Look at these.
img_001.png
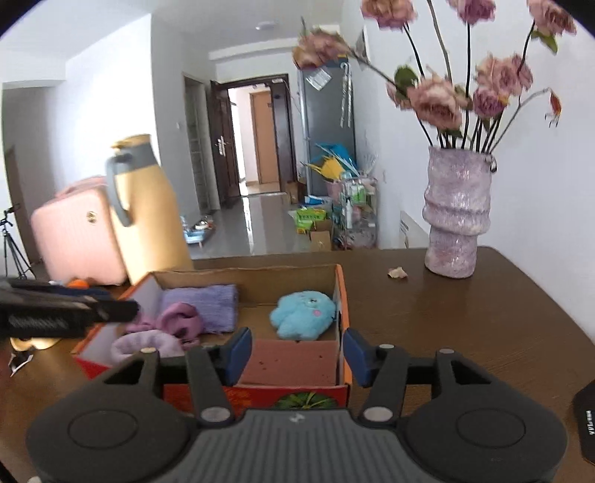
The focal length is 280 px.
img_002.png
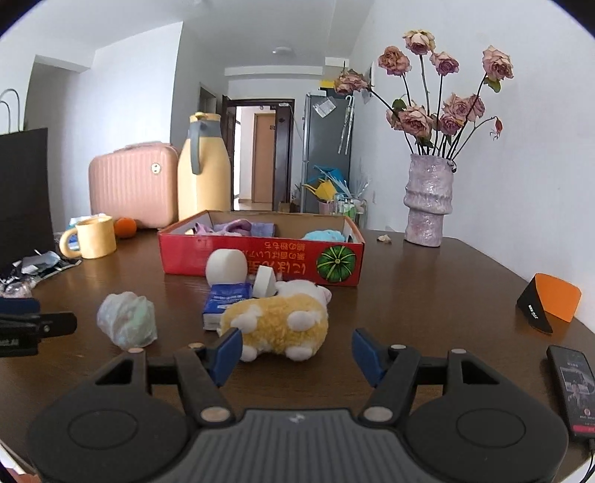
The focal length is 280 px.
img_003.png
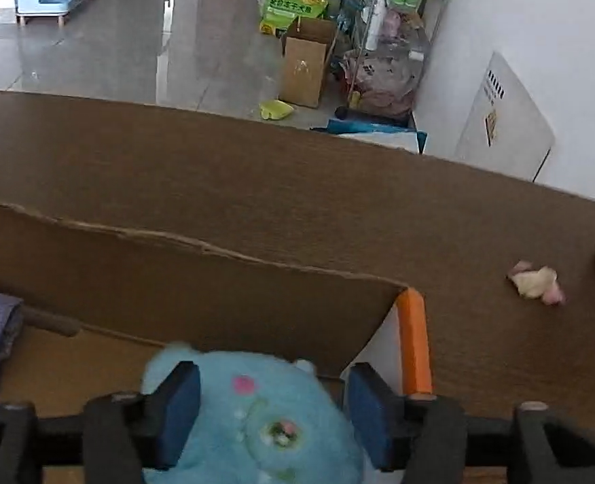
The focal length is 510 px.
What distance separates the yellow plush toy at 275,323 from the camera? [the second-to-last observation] Measured from the camera, the yellow plush toy at 275,323 is 24.4 centimeters away.
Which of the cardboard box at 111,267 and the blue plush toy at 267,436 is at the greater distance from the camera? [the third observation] Looking at the cardboard box at 111,267 and the blue plush toy at 267,436, the one further back is the cardboard box.
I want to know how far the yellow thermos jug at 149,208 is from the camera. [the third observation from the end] The camera is separated from the yellow thermos jug at 149,208 by 43.2 centimeters.
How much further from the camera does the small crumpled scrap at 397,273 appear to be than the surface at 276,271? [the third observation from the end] The small crumpled scrap at 397,273 sits deeper in the scene than the surface at 276,271, by 7.6 centimeters.
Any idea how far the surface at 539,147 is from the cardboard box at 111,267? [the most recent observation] The Euclidean distance from the surface at 539,147 to the cardboard box at 111,267 measures 91.5 centimeters.
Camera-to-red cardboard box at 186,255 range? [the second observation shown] The red cardboard box at 186,255 is at a depth of 42.1 centimeters.
